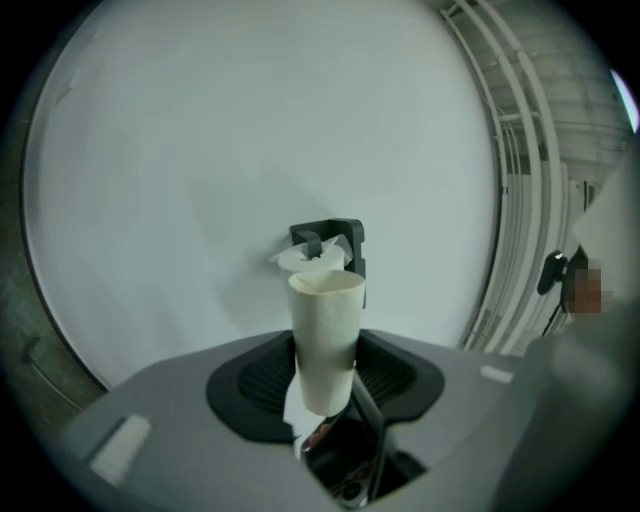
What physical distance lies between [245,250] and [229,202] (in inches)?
3.52

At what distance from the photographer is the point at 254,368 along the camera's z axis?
0.062m

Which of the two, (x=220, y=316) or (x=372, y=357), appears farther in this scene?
(x=220, y=316)

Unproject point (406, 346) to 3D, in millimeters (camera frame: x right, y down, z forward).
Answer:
(48, 52, 72)

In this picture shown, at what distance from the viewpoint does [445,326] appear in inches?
24.76

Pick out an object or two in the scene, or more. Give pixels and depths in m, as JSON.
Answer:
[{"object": "cardboard tube", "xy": [325, 339], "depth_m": 0.088}]

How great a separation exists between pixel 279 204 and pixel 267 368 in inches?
9.68

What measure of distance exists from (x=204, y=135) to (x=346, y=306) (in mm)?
338

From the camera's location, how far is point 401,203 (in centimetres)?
34.5

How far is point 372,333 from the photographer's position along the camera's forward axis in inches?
3.79

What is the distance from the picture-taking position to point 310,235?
221 mm

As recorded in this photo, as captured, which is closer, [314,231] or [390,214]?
[314,231]

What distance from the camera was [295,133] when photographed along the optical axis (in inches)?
9.09

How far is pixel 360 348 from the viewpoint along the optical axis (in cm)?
9.7

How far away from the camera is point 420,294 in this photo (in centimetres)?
46.1

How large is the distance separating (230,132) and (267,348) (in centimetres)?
31.9

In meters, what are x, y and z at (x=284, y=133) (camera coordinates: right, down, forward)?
(-0.068, -0.220, 0.225)

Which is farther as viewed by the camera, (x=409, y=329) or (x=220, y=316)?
(x=409, y=329)
